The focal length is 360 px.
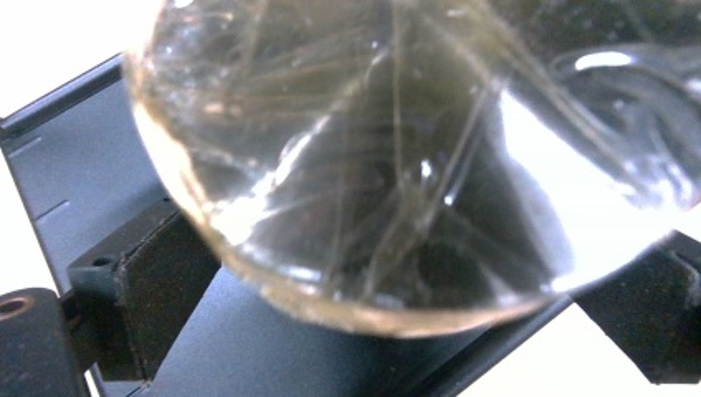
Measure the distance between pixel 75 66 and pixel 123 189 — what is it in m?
0.090

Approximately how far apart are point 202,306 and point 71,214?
7.5cm

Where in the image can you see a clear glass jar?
(395, 157)

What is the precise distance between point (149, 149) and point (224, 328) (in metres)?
0.086

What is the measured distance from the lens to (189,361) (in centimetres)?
13.1

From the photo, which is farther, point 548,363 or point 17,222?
point 17,222

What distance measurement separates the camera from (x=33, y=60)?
0.640 feet

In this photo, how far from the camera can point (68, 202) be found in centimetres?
15.6

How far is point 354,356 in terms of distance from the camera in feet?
0.412

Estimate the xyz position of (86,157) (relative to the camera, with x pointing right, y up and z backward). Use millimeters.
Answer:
(-120, 19, -162)

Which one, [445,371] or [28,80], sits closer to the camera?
[445,371]

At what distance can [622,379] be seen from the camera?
0.127 meters

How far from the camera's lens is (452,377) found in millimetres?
116

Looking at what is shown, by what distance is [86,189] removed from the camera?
0.157m

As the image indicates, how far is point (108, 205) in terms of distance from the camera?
0.154 metres

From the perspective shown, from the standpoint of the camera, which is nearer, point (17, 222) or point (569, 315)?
point (569, 315)

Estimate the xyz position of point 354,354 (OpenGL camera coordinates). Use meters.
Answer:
(0.001, -0.055, -0.126)
